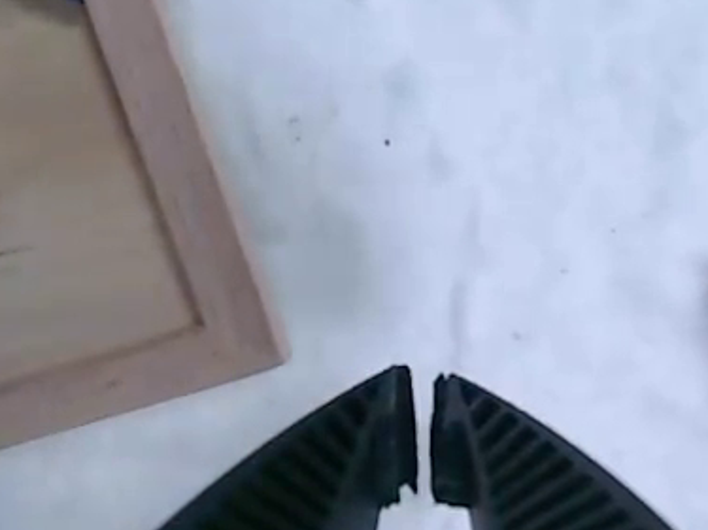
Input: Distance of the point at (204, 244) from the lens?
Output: Approximately 142 mm.
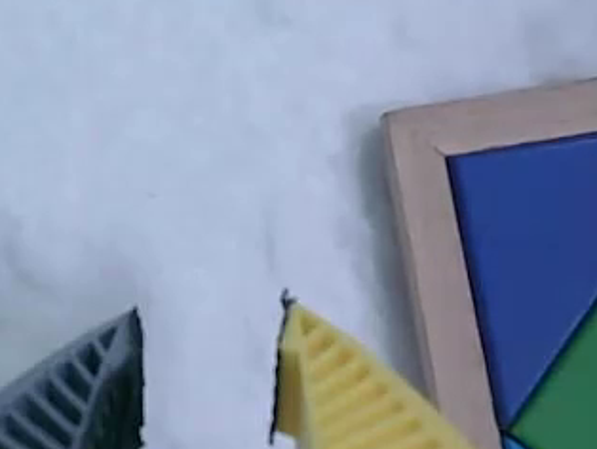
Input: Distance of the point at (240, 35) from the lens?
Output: Approximately 166 mm.
